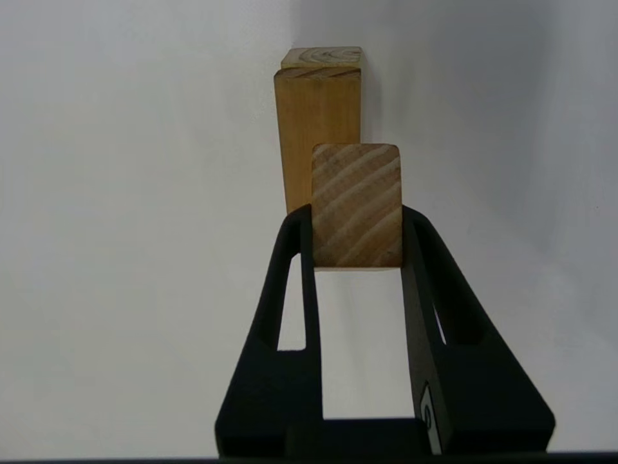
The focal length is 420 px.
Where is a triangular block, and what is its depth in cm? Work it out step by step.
Position in the image: (356, 204)
Opposite edges: (356, 144), (356, 268)
Size in the image = 268 − 144 = 124 px
Physical size ≈ 3.4 cm
Depth = focal length × physical size ÷ size in the image = 420 × 3.4 ÷ 124 = 11.5 cm
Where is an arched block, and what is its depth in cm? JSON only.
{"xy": [322, 57], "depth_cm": 15.7}
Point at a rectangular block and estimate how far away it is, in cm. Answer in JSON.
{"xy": [317, 129], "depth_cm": 14.6}
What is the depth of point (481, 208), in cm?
21.4
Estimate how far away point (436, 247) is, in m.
0.105
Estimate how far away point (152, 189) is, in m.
0.221
